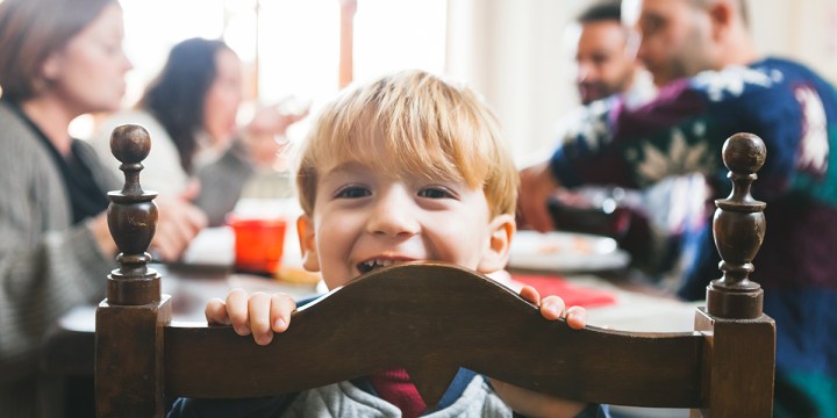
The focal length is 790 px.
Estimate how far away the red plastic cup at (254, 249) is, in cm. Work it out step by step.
Edge pixels: (258, 218), (258, 274)
True size ~ 11.3 cm
Apparent size = 274 - 218 = 56 px
Distance = focal length * true size / apparent size = 790 * 11.3 / 56 = 159.4 cm
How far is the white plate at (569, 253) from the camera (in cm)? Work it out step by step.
Edge pixels: (509, 250), (628, 253)
True size ~ 26.4 cm
Apparent size = sqrt((628 - 509)**2 + (253 - 250)**2) = 119 px
Distance = focal length * true size / apparent size = 790 * 26.4 / 119 = 175.3 cm
